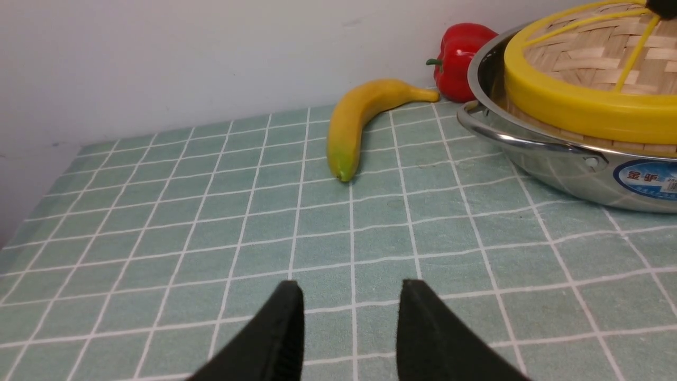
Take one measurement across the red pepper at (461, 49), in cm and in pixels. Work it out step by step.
Physical span ≈ 7.8 cm
Opposite edges: (444, 96), (471, 23)
Apparent span = √((471 − 444)² + (96 − 23)²) = 78 px
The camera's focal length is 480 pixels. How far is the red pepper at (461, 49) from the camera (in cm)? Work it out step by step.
Distance = focal length × physical span / apparent span = 480 × 7.8 / 78 = 48.0 cm
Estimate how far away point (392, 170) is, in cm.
43.1
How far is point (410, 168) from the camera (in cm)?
43.0
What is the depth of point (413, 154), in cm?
44.6
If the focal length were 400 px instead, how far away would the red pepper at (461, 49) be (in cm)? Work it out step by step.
Distance = focal length × physical span / apparent span = 400 × 7.8 / 78 = 40.0 cm
